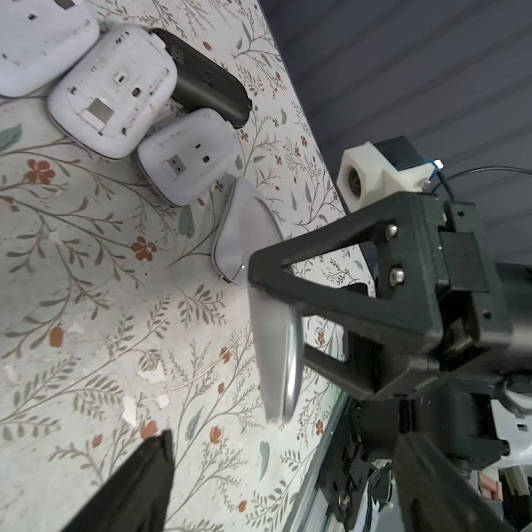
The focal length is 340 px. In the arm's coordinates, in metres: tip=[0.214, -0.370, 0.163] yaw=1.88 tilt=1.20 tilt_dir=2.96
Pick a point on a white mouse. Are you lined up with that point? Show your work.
White mouse: pixel (105, 101)
Where the gripper would land if it went straight down: (67, 454)
Error right in the image ~ -0.043 m (as if seen from straight overhead; perspective puts the point's pixel right of the landing spot)
Error up in the image ~ 0.193 m
Image right, in the arm's axes = (cos(yaw), sin(yaw)) = (cos(1.88), sin(1.88)) = (-0.304, 0.953)
Image up, in the arm's axes = (-sin(yaw), cos(yaw)) = (-0.953, -0.304)
Move = error right * image right + error up * image up = -0.043 * (-0.304, 0.953) + 0.193 * (-0.953, -0.304) = (-0.171, -0.100) m
Target = tip + move = (0.214, -0.370) + (-0.171, -0.100) = (0.043, -0.470) m
Length of the move = sqrt((-0.171)**2 + (-0.100)**2) = 0.198 m
Lined up (within 0.02 m)? 0.198 >= 0.02, so no
